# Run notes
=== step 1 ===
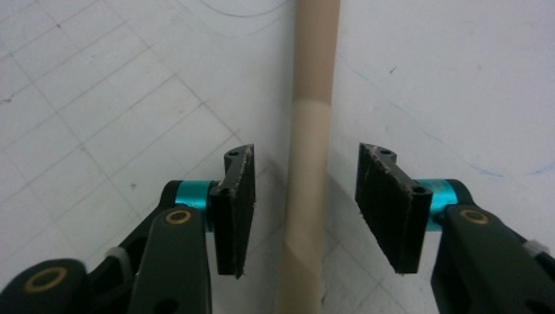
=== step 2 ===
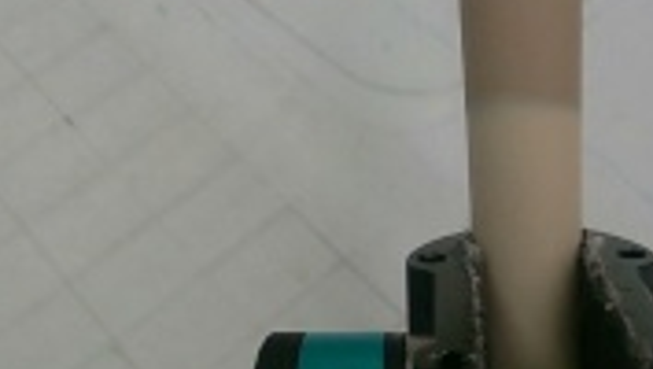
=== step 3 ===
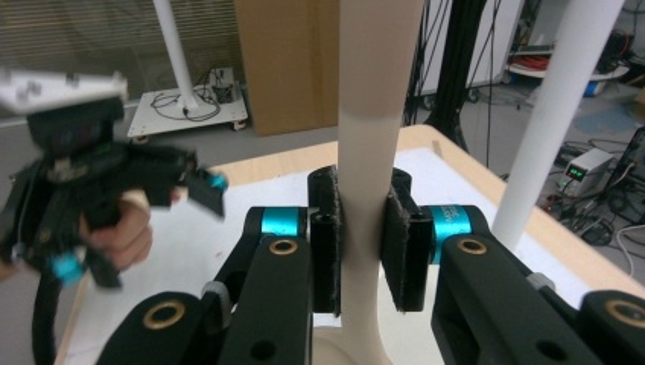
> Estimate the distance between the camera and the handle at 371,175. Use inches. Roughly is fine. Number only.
3
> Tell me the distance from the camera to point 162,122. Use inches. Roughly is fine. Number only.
78
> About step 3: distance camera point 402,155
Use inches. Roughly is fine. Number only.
22
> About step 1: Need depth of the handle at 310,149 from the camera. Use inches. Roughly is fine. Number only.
4
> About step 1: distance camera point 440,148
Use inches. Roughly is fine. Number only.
4
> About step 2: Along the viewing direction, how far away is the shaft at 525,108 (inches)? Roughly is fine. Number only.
3
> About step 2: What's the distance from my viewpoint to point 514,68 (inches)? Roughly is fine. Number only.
3
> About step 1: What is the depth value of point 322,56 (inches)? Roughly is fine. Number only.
5
